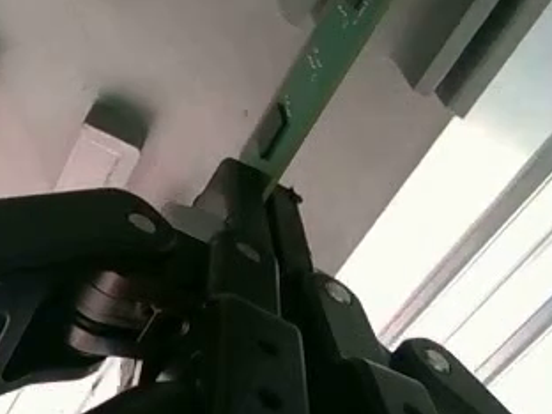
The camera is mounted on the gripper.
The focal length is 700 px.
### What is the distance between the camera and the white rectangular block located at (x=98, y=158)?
Roughly 192 millimeters from the viewpoint.

